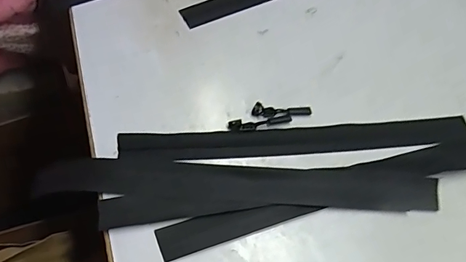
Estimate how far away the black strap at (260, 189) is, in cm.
37.7
